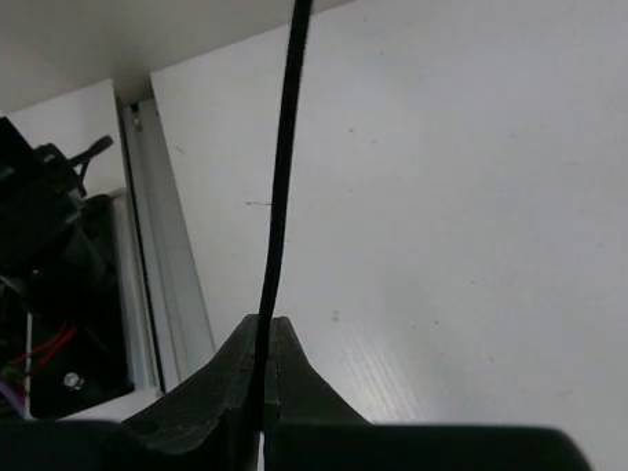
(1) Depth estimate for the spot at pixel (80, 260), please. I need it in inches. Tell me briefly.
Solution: The spot at pixel (80, 260) lies at roughly 14.4 inches from the camera.
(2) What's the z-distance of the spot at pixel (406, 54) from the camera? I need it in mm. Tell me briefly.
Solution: From where the picture was taken, the spot at pixel (406, 54) is about 539 millimetres away.
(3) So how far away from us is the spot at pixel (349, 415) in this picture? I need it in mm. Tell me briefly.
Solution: The spot at pixel (349, 415) is at a depth of 82 millimetres.
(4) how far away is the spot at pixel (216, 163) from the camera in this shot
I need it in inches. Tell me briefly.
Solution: Measured from the camera, the spot at pixel (216, 163) is 19.0 inches away.
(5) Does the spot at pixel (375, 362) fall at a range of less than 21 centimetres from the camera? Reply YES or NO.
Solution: NO
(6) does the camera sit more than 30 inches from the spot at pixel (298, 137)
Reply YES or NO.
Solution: NO
